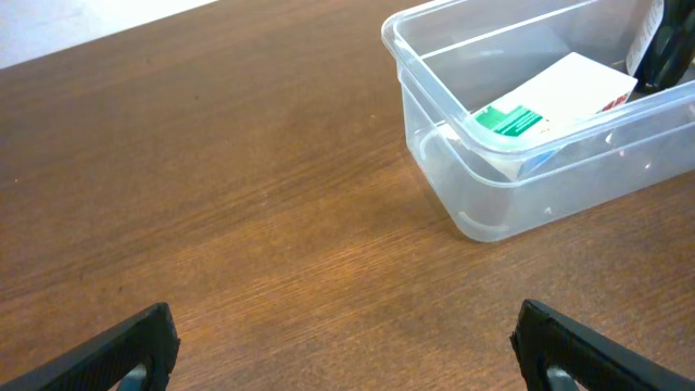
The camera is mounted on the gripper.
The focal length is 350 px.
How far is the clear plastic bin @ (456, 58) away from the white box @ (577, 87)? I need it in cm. Approximately 9.2 centimetres.
